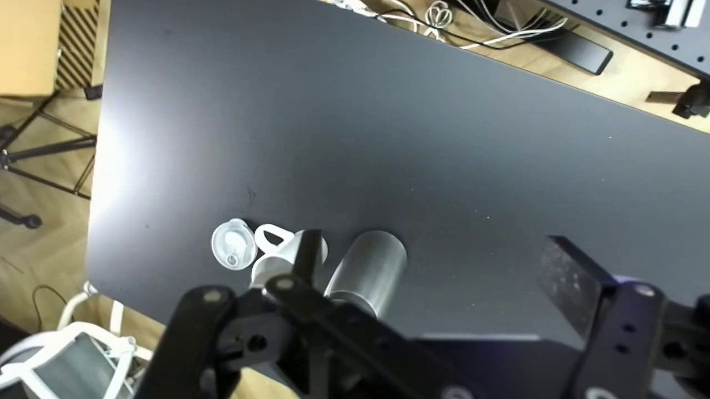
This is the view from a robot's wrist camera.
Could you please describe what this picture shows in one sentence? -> A black robot gripper is held over a dark grey tabletop with a few small items on it, including a metallic cylinder and a white object with a loop handle, with a wooden floor and some furniture around the table.
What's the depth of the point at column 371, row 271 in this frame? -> 54.5 centimeters
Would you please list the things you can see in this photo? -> A dark table, a metallic cylinder, a small round whitish item, a white object with a handle, black gripper fingers, cables, a white-framed chair and a perforated surface.
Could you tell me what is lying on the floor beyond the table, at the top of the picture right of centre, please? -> Black and white cables
